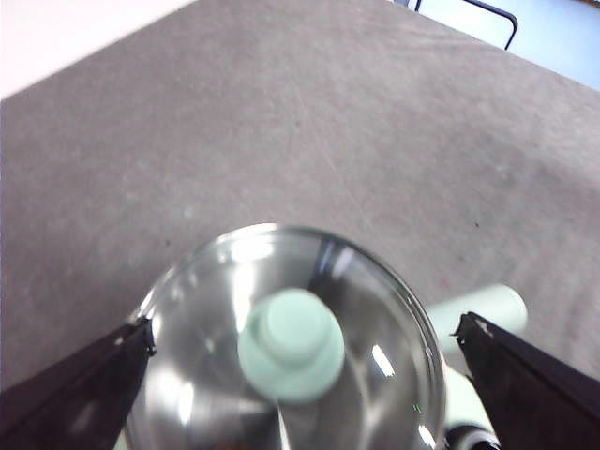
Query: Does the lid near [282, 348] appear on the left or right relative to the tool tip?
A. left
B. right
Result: A.
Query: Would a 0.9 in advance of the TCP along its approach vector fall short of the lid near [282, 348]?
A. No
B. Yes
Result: B.
